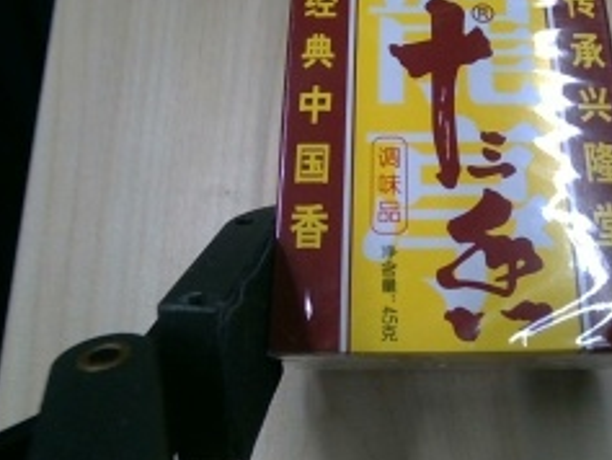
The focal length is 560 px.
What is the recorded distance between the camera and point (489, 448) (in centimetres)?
10.3

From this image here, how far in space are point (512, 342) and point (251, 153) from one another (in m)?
0.078

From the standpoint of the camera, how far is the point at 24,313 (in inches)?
4.99

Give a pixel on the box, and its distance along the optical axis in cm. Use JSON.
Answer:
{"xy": [458, 127], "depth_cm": 8.0}

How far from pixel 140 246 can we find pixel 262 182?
0.095ft

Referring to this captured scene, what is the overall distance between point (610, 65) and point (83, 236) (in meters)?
0.110

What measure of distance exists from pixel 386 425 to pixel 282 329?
43 millimetres

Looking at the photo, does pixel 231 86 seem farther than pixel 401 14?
Yes

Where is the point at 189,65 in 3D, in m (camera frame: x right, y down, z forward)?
(-0.027, -0.040, 0.140)

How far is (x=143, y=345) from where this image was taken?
6.4cm

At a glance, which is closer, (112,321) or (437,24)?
(437,24)

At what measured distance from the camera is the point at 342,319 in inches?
2.97

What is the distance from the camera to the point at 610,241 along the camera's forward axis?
7.2 cm

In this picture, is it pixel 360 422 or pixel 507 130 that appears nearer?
pixel 507 130

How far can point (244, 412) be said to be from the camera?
72mm

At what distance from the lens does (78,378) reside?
60 mm

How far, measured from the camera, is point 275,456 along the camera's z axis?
110mm

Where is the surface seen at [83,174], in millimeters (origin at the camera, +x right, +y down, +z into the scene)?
(-49, -13, 135)
